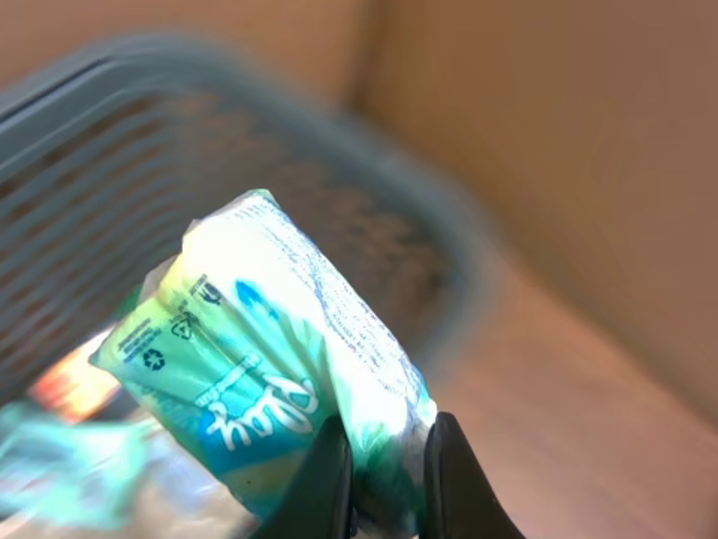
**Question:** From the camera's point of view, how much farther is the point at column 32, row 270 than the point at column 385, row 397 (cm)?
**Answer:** 25.7

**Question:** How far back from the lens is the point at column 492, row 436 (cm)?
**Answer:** 51.9

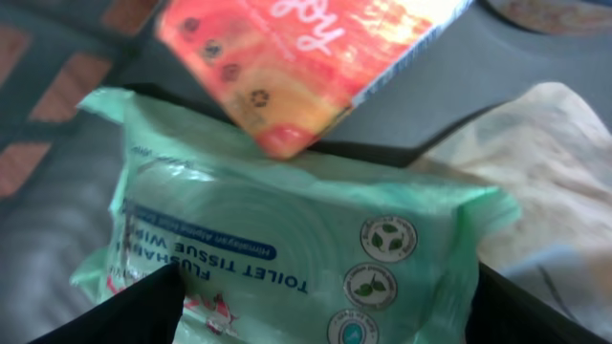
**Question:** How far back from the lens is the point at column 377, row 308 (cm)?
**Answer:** 8.6

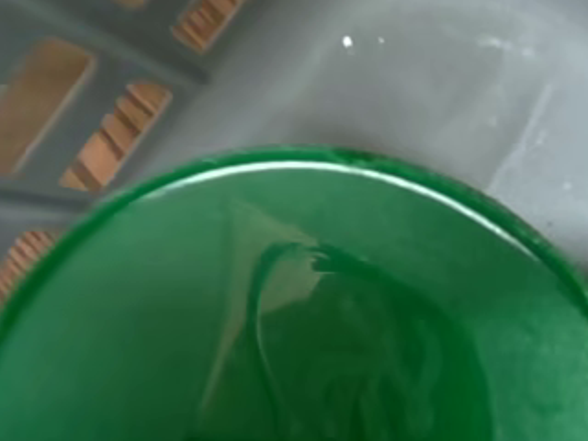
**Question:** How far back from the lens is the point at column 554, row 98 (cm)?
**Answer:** 12.2

